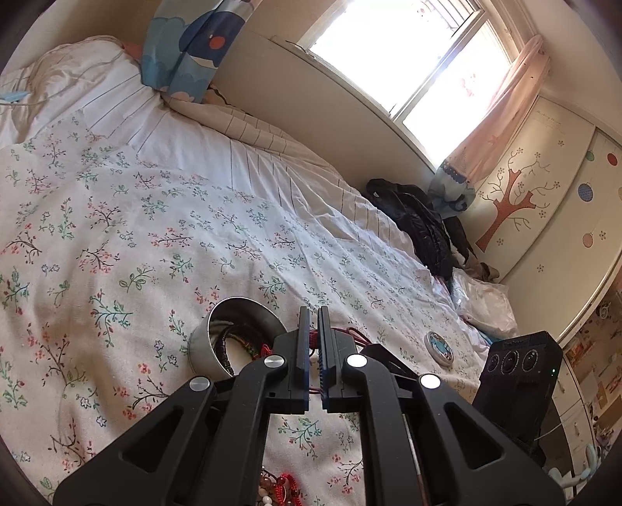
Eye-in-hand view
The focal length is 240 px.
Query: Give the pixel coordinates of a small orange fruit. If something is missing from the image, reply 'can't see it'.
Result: can't see it
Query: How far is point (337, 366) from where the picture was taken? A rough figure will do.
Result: Estimated at 0.08 m.
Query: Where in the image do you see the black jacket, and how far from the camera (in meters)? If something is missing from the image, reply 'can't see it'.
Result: (416, 222), 0.97 m
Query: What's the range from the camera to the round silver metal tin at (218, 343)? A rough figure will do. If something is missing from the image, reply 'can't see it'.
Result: Roughly 0.21 m from the viewpoint.
